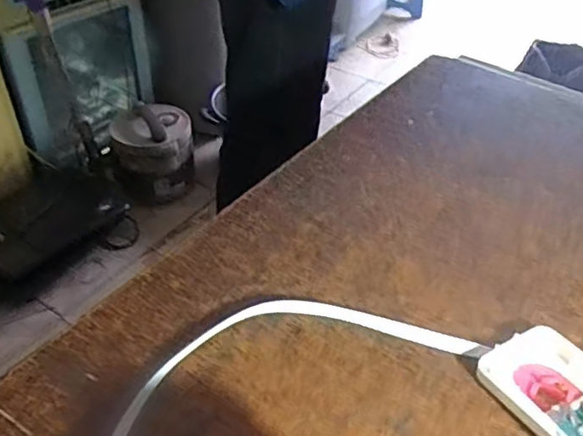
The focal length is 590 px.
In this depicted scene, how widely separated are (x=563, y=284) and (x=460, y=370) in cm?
11.4

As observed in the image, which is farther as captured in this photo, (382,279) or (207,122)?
(207,122)

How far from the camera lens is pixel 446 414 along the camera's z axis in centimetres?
33.9

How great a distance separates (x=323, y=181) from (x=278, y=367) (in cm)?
17.7

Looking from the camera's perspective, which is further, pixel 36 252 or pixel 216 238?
pixel 36 252

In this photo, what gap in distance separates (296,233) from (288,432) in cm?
15.6

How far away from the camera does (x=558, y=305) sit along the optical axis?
15.91 inches

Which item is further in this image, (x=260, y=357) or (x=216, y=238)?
(x=216, y=238)

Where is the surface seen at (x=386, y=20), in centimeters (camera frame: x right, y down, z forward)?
(40.6, -84.8, 260.9)

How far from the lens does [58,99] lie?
1.403 meters

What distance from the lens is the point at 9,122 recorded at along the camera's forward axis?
4.495ft

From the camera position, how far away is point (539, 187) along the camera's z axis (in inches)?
19.72

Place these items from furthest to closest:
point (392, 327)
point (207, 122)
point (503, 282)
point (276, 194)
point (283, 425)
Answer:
point (207, 122) > point (276, 194) > point (503, 282) > point (392, 327) > point (283, 425)

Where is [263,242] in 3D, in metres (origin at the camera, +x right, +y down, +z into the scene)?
(-0.021, 0.018, 0.428)

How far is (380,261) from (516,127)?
230mm

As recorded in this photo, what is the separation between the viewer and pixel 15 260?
1.391m

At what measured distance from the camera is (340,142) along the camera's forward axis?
1.705 feet

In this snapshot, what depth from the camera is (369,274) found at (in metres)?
0.412

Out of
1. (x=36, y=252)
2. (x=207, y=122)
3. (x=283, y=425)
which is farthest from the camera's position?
(x=207, y=122)

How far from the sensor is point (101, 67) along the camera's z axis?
1.821 meters

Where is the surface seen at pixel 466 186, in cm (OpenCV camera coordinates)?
(14.3, -2.5, 49.6)

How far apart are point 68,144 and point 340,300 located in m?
1.257

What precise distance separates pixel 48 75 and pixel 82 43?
0.368m
